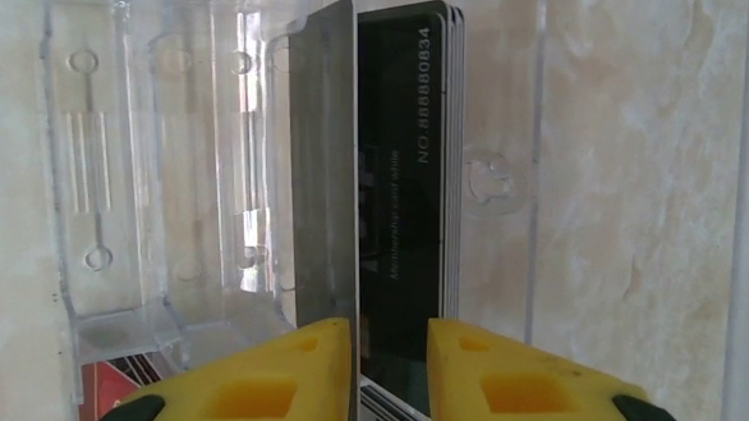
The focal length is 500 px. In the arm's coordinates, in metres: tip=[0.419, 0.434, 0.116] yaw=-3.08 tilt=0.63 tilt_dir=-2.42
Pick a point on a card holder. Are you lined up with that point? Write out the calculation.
Card holder: at (203, 166)
Going straight down, the gripper lands at: (326, 292)
Error right in the picture ≈ -0.015 m
Error up in the picture ≈ 0.024 m
Picture right, in the arm's axes = (cos(yaw), sin(yaw)) = (cos(-3.08), sin(-3.08)) = (-0.998, -0.062)
Picture up, in the arm's axes = (-sin(yaw), cos(yaw)) = (0.062, -0.998)
Move = error right × picture right + error up × picture up = -0.015 × (-0.998, -0.062) + 0.024 × (0.062, -0.998) = (0.016, -0.023) m
Goal = tip + move = (0.419, 0.434) + (0.016, -0.023) = (0.435, 0.411) m
Length of the move = √(0.016² + (-0.023)²) = 0.028 m
Lined up (within 0.02 m)? 0.028 ≥ 0.02, so no
